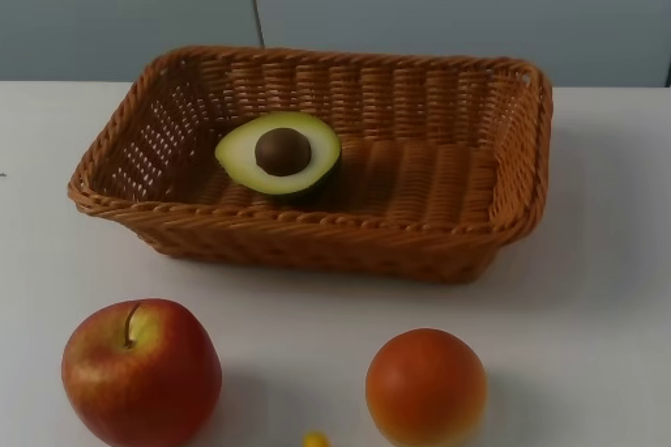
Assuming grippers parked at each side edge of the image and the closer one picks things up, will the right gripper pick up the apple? no
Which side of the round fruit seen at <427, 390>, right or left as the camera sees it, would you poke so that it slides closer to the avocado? right
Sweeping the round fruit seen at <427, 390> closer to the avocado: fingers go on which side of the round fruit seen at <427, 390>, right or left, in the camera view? right
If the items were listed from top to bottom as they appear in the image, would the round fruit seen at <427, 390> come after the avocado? yes
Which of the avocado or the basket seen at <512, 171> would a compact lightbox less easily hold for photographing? the basket
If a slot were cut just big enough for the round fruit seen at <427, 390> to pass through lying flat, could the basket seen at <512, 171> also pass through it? no
